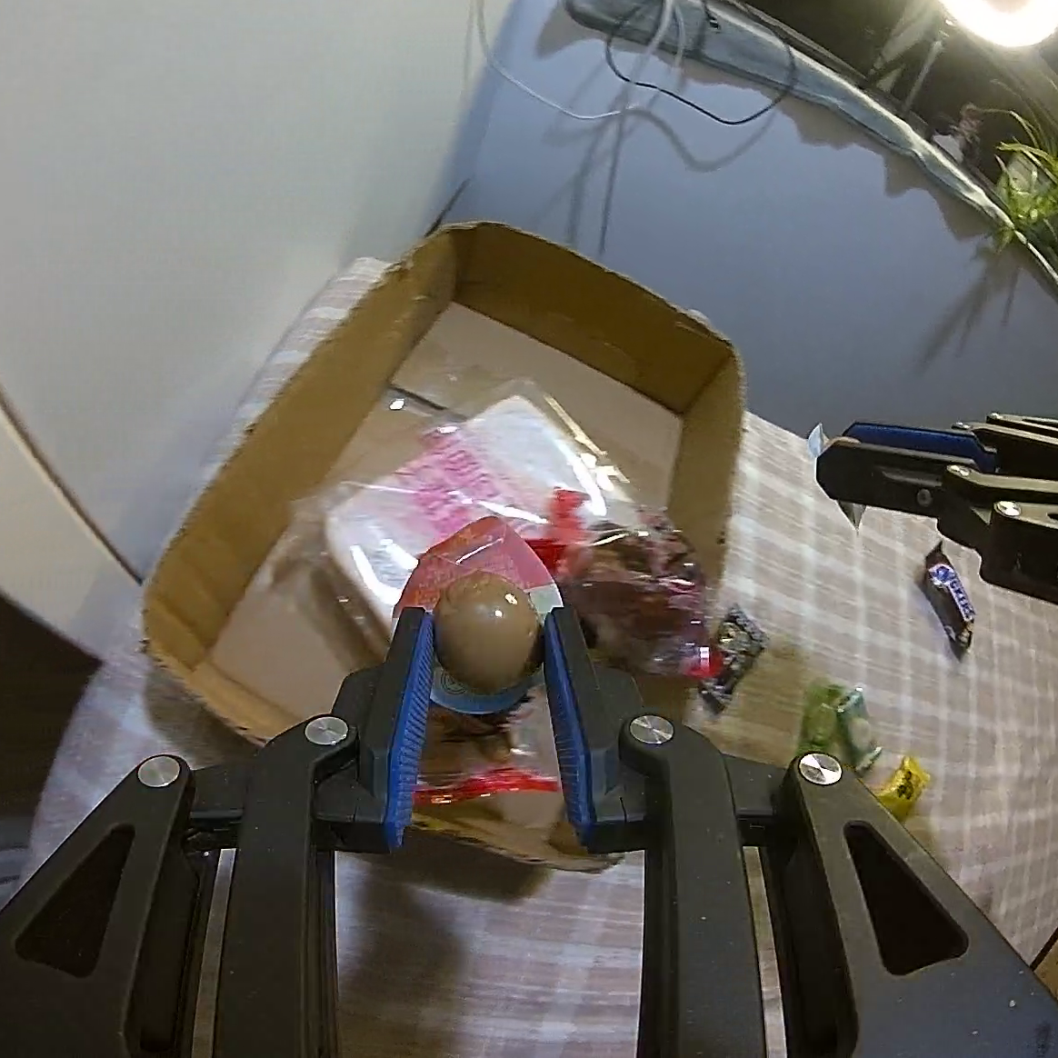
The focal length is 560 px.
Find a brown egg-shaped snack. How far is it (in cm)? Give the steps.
Pixel: (486, 624)
Edge pixels: (486, 572), (486, 693)
Size in pixels = 693 - 572 = 121 px
True size ≈ 2.7 cm
Depth = focal length * true size / size in pixels = 560 * 2.7 / 121 = 12.5 cm
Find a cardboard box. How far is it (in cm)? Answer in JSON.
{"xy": [496, 301], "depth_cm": 31.2}
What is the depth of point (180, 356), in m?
0.20
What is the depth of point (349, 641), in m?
0.21
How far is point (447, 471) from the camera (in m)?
0.20
